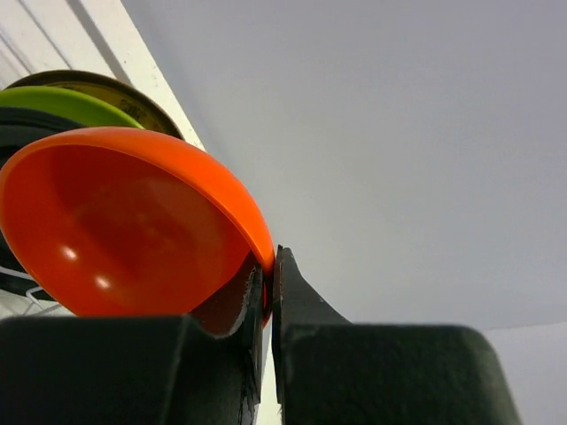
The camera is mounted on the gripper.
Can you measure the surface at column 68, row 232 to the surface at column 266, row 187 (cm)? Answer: I get 53.7 centimeters.
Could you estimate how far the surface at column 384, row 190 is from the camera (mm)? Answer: It's 656 millimeters away.
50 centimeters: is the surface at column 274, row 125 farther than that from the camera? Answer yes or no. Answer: yes
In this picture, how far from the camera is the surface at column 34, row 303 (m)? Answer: 0.270 meters from the camera.
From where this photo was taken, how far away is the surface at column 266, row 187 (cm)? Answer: It's roughly 68.2 centimeters from the lens.
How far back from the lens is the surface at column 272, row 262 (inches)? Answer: It's about 4.8 inches away.
